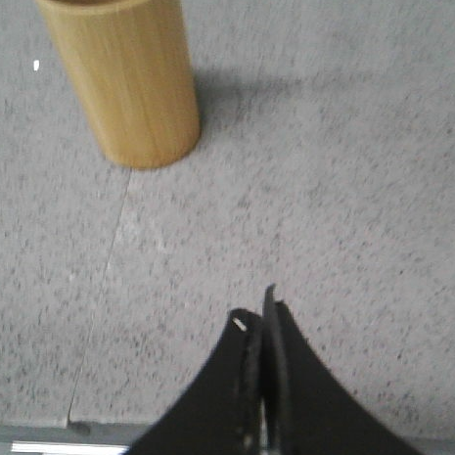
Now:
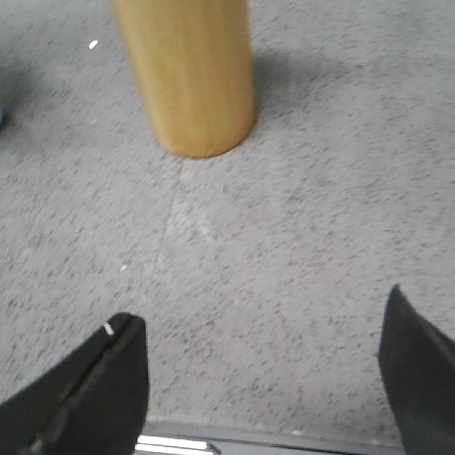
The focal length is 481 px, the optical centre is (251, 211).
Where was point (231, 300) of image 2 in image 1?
[182, 303]
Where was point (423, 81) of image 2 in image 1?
[358, 94]
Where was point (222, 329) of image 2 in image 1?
[173, 331]
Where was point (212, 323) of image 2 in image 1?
[163, 326]
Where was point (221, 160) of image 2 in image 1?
[169, 171]
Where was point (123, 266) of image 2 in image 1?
[72, 275]
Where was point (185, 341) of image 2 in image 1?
[136, 344]
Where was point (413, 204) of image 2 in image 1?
[353, 206]
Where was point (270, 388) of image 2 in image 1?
hidden
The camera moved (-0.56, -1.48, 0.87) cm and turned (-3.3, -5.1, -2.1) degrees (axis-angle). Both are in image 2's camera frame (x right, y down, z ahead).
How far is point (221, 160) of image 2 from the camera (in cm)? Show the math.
In image 1: (169, 171)
Lens distortion: small
Without the rotation = (169, 171) rotated by (3.3, 5.1, 2.1) degrees = (214, 141)
Parallax in y = 141 - 160 = -19 px
Pixels from centre = 141 - 211 = -70 px
Depth = (focal length · move down - pixels from centre · move ahead) / parallax = (481 · (-1.48) - (-70) · 0.87) / (-19) = (-711.88 - (-60.9)) / (-19) = -650.98 / (-19) = 34.3 cm
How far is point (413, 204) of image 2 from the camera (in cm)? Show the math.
In image 1: (353, 206)
Lens distortion: small
Without the rotation = (353, 206) rotated by (3.3, 5.1, 2.1) degrees = (400, 182)
Parallax in y = 182 - 204 = -22 px
Pixels from centre = 182 - 211 = -29 px
Depth = (focal length · move down - pixels from centre · move ahead) / parallax = (481 · (-1.48) - (-29) · 0.87) / (-22) = (-711.88 - (-25.23)) / (-22) = -686.65 / (-22) = 31.2 cm
